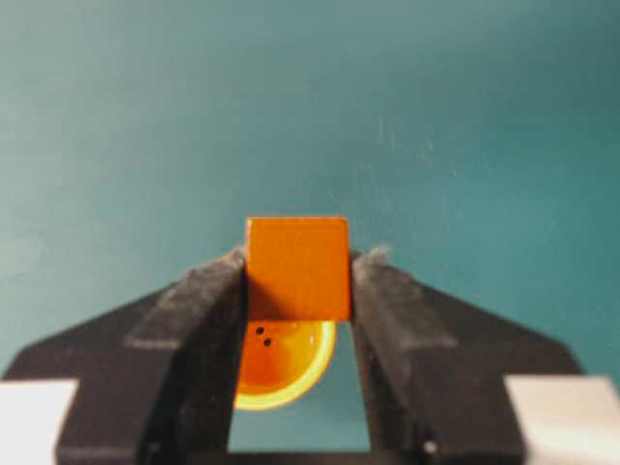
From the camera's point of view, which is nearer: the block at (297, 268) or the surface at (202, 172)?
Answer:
The block at (297, 268)
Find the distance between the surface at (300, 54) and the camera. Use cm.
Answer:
31.7 centimeters
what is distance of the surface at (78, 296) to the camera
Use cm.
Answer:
29.1 centimeters
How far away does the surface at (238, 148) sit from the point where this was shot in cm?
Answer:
30.7 centimeters
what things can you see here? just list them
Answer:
an orange block, a round orange and yellow thing, dark gripper fingers, a teal surface
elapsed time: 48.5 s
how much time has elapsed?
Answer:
48.5 s
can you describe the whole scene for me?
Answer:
a dark two-fingered gripper reaches in from the bottom of the view, with an orange block between its fingertips. behind the block there's a round orange thing with a yellow rim and a couple of small dark spots, partly hidden. the background is a mostly bare teal surface with some faint scuffs.
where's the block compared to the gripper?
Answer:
the orange block is between the tips of the two dark gripper fingers.
